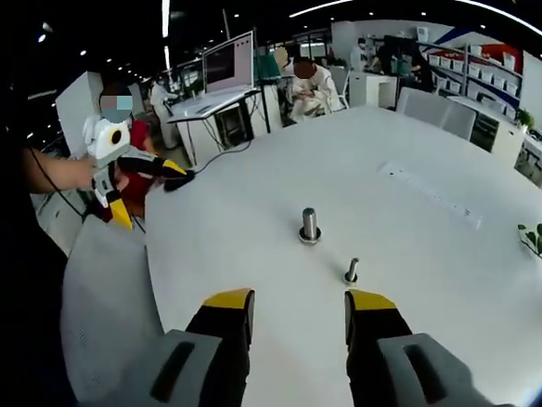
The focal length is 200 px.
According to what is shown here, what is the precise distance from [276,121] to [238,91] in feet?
6.699

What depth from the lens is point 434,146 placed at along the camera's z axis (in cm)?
50.6

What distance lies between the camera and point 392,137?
0.581 meters

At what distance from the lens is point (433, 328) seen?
6.15 inches

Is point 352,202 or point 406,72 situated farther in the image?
point 406,72

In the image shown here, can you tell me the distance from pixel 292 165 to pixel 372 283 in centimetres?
37.0

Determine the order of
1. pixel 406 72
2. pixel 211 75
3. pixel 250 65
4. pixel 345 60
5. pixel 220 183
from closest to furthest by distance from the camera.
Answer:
pixel 220 183 → pixel 250 65 → pixel 211 75 → pixel 406 72 → pixel 345 60

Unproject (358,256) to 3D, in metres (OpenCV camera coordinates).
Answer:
(0.138, 0.084, 0.283)

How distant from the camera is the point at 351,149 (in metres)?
0.551

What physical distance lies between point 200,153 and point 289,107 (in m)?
1.318

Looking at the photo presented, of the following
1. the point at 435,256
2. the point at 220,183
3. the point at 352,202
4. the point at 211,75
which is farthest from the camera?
the point at 211,75

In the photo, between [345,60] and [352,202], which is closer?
[352,202]

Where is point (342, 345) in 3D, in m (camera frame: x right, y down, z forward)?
(0.085, 0.178, 0.188)

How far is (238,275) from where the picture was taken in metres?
0.302

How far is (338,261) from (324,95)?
85.52 inches

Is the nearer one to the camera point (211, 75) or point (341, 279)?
point (341, 279)

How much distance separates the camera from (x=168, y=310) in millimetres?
267

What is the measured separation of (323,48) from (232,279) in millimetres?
4677

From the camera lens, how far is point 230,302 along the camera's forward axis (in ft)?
0.286

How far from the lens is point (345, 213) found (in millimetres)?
359

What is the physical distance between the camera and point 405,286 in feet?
0.726

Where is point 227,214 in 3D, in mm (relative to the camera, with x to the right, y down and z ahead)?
(-95, 23, 425)

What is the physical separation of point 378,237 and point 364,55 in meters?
4.141
